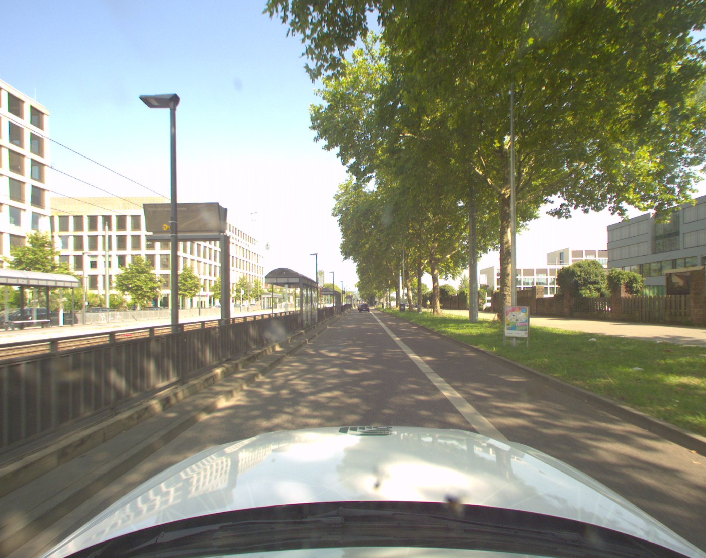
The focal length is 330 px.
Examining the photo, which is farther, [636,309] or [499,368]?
[636,309]

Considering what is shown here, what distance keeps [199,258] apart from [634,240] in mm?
86214

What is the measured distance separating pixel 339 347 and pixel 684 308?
653 inches

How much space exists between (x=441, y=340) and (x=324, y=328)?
8639mm

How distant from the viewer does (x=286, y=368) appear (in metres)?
8.00

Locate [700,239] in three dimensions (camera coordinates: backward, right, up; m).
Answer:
(-47.19, 51.06, 5.75)

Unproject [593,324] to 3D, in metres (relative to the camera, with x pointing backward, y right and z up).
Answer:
(-16.86, 12.76, -2.39)

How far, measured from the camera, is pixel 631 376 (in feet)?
18.6

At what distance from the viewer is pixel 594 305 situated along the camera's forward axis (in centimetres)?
2104

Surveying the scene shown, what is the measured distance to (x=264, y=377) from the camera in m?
6.97

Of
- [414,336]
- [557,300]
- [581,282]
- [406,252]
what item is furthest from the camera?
[406,252]

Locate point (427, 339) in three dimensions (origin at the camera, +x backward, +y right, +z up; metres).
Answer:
(-12.53, 2.91, -2.35)

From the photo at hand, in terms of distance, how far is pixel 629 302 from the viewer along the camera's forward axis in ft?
60.2

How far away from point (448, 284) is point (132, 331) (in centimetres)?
5218

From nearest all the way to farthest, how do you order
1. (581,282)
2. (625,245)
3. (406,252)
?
(581,282), (406,252), (625,245)

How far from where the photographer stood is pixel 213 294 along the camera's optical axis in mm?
68118

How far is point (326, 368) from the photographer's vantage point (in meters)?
7.83

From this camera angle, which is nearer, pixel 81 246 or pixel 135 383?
pixel 135 383

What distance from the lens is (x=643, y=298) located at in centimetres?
1730

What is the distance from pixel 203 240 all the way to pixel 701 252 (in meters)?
67.2

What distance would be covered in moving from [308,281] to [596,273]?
19.6 meters

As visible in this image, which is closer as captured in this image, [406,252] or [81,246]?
[406,252]

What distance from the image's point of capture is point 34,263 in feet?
97.6
